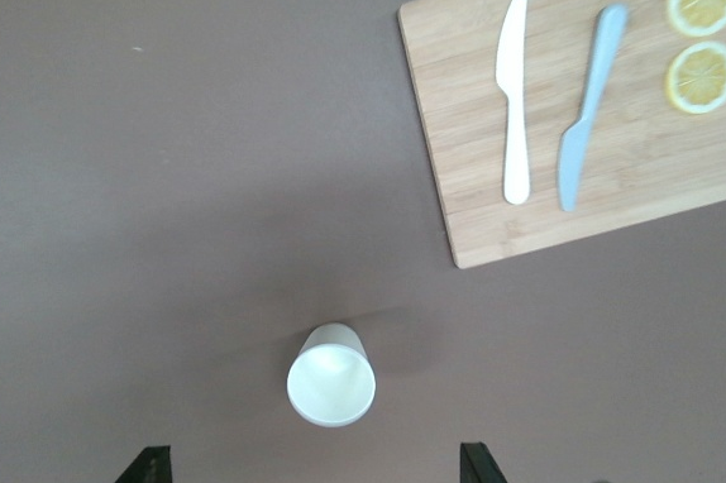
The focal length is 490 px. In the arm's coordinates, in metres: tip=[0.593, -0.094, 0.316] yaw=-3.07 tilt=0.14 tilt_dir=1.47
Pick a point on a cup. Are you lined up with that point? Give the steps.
Cup: at (329, 382)
Where the gripper would land: (341, 253)
Offset right in the picture ≈ -0.012 m
Offset up in the picture ≈ -0.124 m
Picture right, in the arm's axes = (cos(yaw), sin(yaw)) = (cos(-3.07), sin(-3.07)) = (-0.997, -0.072)
Picture up, in the arm's axes = (-sin(yaw), cos(yaw)) = (0.072, -0.997)
Move = offset right × picture right + offset up × picture up = -0.012 × (-0.997, -0.072) + (-0.124) × (0.072, -0.997) = (0.003, 0.124) m
Target = tip + move = (0.593, -0.094) + (0.003, 0.124) = (0.596, 0.030) m
Distance to move = √(0.003² + 0.124²) = 0.124 m
Lined up (within 0.02 m)? 0.124 ≥ 0.02, so no
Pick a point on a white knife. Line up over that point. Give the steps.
White knife: at (512, 37)
Where the gripper would land: (341, 253)
Offset right in the picture ≈ 0.150 m
Offset up in the picture ≈ 0.191 m
Picture right, in the arm's axes = (cos(yaw), sin(yaw)) = (cos(-3.07), sin(-3.07)) = (-0.997, -0.072)
Picture up, in the arm's axes = (-sin(yaw), cos(yaw)) = (0.072, -0.997)
Move = offset right × picture right + offset up × picture up = 0.150 × (-0.997, -0.072) + 0.191 × (0.072, -0.997) = (-0.136, -0.201) m
Target = tip + move = (0.593, -0.094) + (-0.136, -0.201) = (0.457, -0.295) m
Distance to move = √((-0.136)² + (-0.201)²) = 0.243 m
Lined up before moving (within 0.02 m)? 0.243 ≥ 0.02, so no
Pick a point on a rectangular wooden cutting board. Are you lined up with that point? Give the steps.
Rectangular wooden cutting board: at (662, 161)
Where the gripper would land: (341, 253)
Offset right in the picture ≈ 0.295 m
Offset up in the picture ≈ 0.086 m
Picture right, in the arm's axes = (cos(yaw), sin(yaw)) = (cos(-3.07), sin(-3.07)) = (-0.997, -0.072)
Picture up, in the arm's axes = (-sin(yaw), cos(yaw)) = (0.072, -0.997)
Move = offset right × picture right + offset up × picture up = 0.295 × (-0.997, -0.072) + 0.086 × (0.072, -0.997) = (-0.288, -0.107) m
Target = tip + move = (0.593, -0.094) + (-0.288, -0.107) = (0.305, -0.201) m
Distance to move = √((-0.288)² + (-0.107)²) = 0.307 m
Lined up (within 0.02 m)? 0.307 ≥ 0.02, so no
